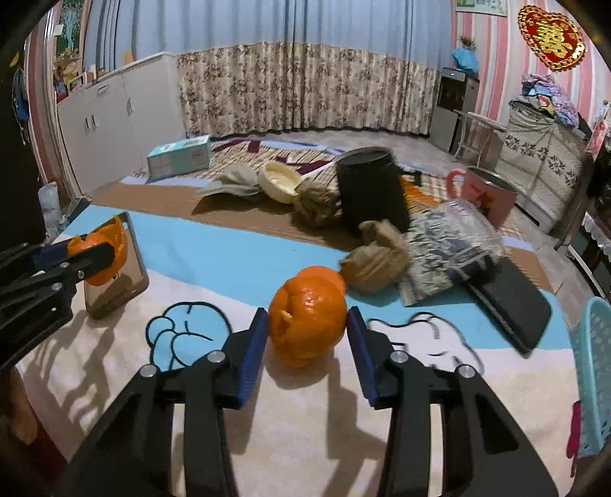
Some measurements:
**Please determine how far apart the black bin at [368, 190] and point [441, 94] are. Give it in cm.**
291.1

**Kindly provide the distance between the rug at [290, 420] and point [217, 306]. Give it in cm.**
9.9

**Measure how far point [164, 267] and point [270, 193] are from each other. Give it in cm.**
13.5

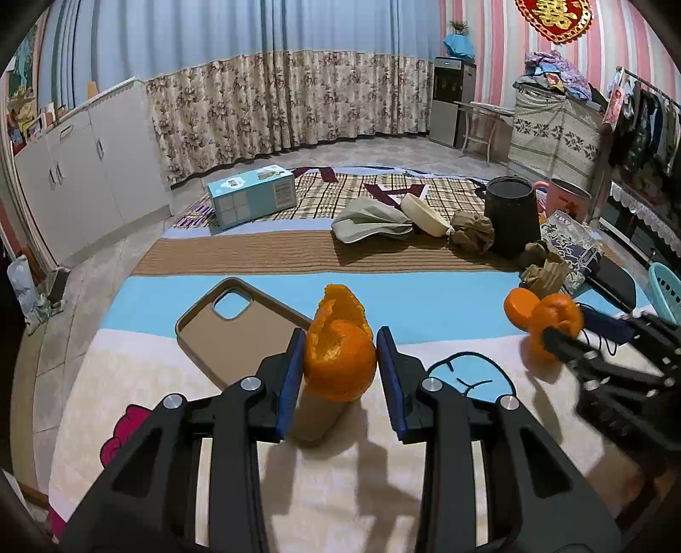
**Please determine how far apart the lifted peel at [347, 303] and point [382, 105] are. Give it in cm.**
283.3

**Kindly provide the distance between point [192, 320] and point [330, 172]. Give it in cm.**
32.6

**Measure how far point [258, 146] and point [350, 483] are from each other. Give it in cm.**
236.2

